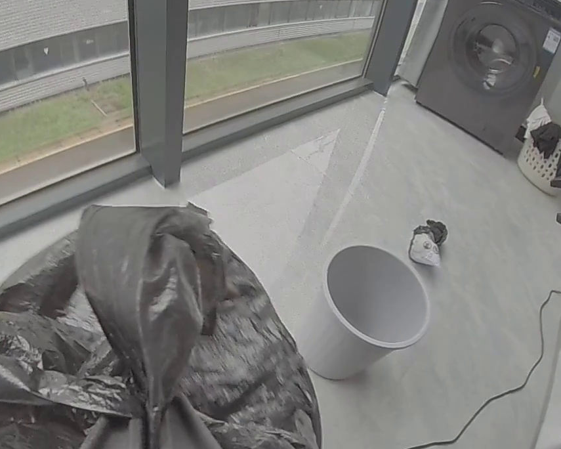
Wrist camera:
Seen from the camera, which is farther off, pixel column 134, row 192 or pixel column 380, row 348? Answer in a sentence.
The more distant is pixel column 134, row 192.

Seen from the camera, which is farther off, pixel column 418, row 186 or pixel column 236, row 234? Answer in a sentence.
The more distant is pixel column 418, row 186.

Seen from the camera, which is farther off, pixel column 382, row 144 or pixel column 409, row 277? Answer in a sentence.
The more distant is pixel column 382, row 144.

Estimate how far from the lens pixel column 431, row 330 is. Answer in a sentence.
The camera is 98.2 cm from pixel column 431, row 330.

